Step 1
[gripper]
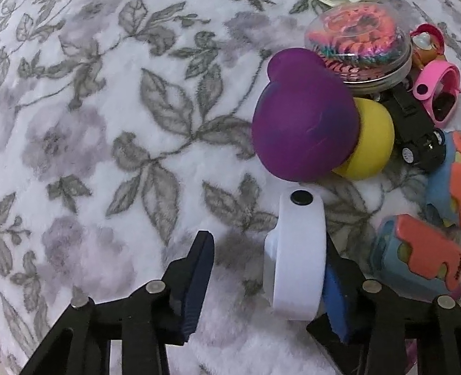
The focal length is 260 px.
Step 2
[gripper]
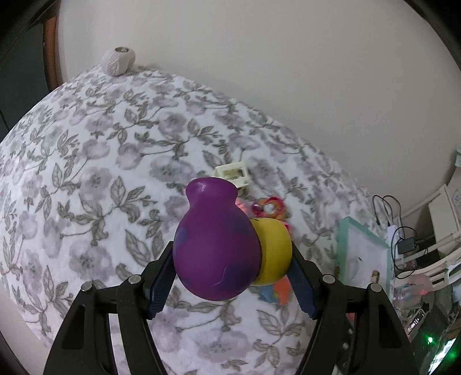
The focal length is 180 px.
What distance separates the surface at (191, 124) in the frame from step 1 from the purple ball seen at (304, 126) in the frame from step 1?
3.0 inches.
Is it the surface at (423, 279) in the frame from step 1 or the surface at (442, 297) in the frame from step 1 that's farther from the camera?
The surface at (423, 279) in the frame from step 1.
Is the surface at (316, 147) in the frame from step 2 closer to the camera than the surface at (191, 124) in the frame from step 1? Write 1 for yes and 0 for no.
0
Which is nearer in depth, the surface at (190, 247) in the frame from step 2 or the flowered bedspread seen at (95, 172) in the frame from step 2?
The surface at (190, 247) in the frame from step 2.
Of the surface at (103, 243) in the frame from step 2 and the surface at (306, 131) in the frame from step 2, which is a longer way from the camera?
The surface at (306, 131) in the frame from step 2.
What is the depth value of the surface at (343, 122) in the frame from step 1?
3.8 inches.
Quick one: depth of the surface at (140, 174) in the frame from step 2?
10.2 inches.
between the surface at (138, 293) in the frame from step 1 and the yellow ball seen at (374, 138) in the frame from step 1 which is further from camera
The yellow ball seen at (374, 138) in the frame from step 1.
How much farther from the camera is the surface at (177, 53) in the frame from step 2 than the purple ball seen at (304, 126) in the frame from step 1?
11.9 inches.
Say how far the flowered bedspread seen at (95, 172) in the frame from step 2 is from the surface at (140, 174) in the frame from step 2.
3.4 inches.
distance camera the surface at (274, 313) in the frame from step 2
8.6 inches.
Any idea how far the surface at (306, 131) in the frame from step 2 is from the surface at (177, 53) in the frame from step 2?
18.3 inches.
